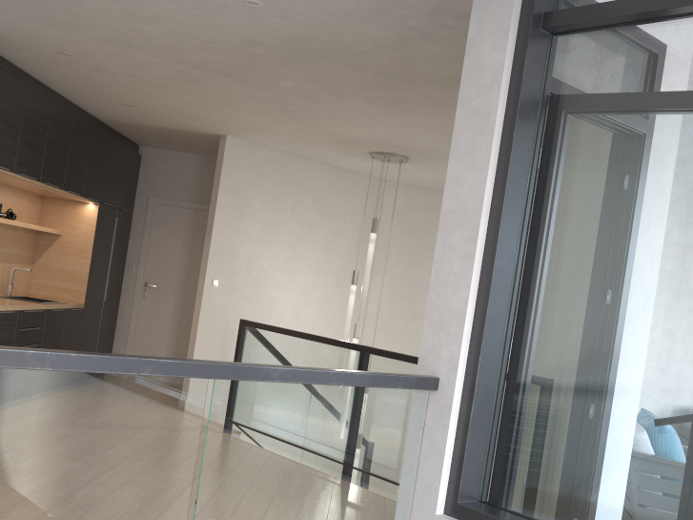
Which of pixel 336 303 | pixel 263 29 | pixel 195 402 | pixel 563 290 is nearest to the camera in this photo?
pixel 195 402

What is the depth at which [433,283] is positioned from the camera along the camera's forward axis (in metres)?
3.29

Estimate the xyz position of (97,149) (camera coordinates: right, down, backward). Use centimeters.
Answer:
(-247, -109, -834)

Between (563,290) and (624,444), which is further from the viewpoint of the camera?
(563,290)

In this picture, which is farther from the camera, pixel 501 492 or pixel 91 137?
pixel 91 137

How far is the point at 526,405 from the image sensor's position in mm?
3107

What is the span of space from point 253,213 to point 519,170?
5.53 m

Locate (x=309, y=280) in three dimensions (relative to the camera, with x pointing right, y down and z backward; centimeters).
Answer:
(-40, 23, -907)

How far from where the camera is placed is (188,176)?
9828mm

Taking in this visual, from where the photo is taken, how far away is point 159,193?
32.3ft

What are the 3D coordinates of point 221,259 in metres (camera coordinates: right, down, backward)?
(-1.23, -0.01, -8.28)

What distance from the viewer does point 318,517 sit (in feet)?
9.39

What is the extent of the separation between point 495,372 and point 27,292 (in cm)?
658

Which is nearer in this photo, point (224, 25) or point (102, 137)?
point (224, 25)

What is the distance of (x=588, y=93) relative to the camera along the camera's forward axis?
122 inches

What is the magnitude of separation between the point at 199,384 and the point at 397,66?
2.95 meters

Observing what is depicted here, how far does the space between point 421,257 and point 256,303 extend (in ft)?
7.02

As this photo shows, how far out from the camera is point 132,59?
224 inches

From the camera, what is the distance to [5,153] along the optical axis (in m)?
6.34

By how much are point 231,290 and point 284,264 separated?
711 mm

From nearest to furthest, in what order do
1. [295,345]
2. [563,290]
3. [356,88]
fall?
[563,290] < [356,88] < [295,345]

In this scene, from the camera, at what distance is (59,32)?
528 cm

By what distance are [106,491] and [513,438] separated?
60.0 inches
